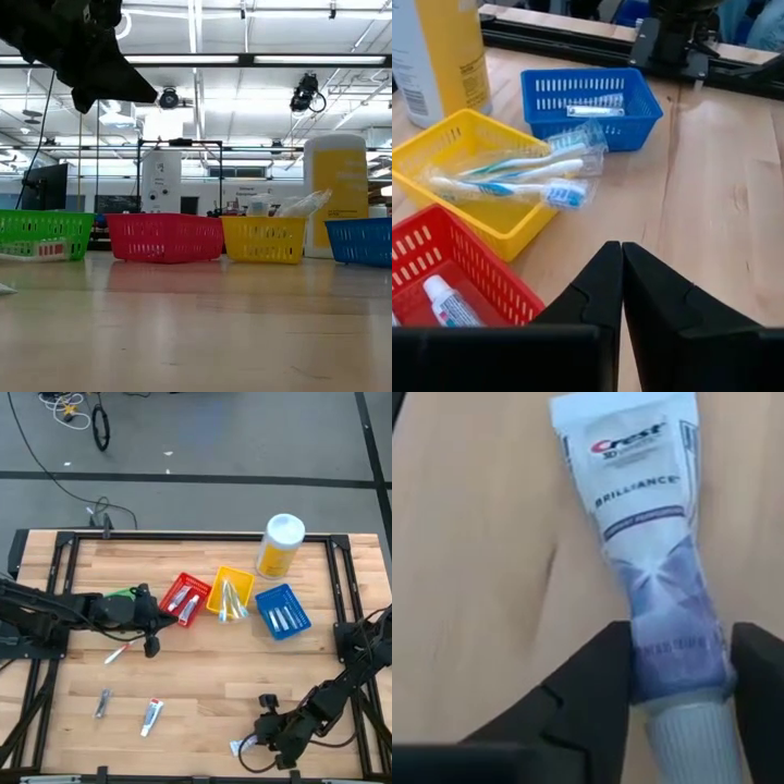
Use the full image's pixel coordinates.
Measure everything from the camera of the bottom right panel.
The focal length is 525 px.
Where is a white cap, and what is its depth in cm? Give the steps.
Position in the image: (691, 752)
Edge pixels: (656, 763), (738, 747)
Span in the image = √((738 - 656)² + (763 - 747)²) = 84 px
Real span ≈ 1.5 cm
Distance = focal length × real span / span in the image = 525 × 1.5 / 84 = 9.4 cm
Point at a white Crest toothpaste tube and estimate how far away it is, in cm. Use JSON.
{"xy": [645, 535], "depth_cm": 10.7}
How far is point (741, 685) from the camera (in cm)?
9.7
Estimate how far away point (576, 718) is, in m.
0.065
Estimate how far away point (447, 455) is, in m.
0.143
